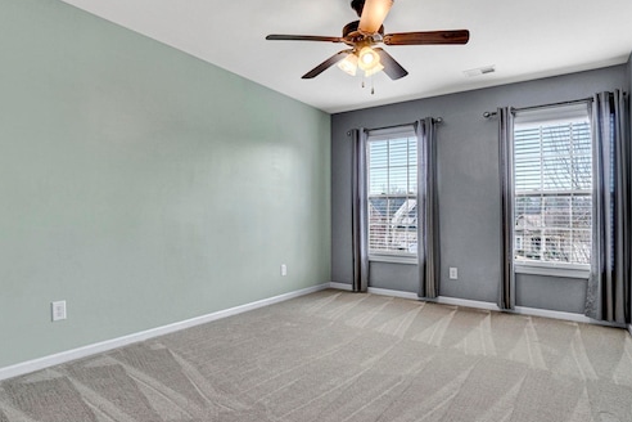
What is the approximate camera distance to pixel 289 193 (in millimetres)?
4967

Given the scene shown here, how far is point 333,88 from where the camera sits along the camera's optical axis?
461 cm

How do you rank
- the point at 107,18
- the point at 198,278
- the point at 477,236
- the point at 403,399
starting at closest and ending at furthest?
the point at 403,399 < the point at 107,18 < the point at 198,278 < the point at 477,236

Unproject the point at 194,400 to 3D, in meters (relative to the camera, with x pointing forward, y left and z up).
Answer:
(2.23, 0.70, -1.08)

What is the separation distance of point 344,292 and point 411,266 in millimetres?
952

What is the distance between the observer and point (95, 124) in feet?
9.60

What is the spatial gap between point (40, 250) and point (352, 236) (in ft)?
12.1

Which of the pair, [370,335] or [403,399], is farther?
[370,335]

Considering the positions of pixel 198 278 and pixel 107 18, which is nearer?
pixel 107 18

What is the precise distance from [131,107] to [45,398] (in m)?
2.15

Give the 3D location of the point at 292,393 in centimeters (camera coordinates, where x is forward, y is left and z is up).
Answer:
(235, 14, -109)

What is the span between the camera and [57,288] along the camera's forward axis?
2681mm

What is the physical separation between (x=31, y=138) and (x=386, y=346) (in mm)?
2998

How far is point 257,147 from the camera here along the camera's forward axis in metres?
4.47

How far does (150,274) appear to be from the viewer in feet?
10.8

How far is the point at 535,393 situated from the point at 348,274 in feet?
10.7

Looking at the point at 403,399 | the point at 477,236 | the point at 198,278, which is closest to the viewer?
the point at 403,399

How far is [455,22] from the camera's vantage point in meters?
3.07

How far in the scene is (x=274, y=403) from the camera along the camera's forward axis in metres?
2.21

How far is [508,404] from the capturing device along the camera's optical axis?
7.43 ft

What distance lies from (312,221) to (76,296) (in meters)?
3.13

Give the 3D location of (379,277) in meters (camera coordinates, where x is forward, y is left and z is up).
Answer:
(5.29, -0.84, -0.88)

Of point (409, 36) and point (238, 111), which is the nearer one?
point (409, 36)
